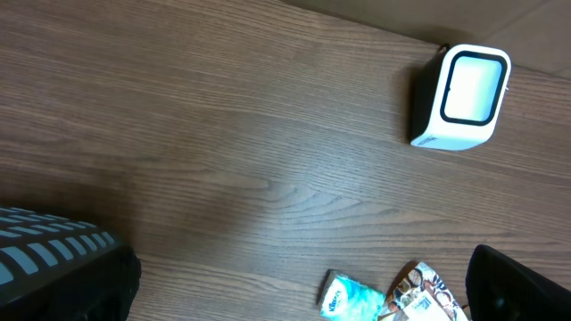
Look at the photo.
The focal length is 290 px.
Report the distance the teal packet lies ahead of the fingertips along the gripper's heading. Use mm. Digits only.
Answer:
174
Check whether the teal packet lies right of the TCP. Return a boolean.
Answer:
True
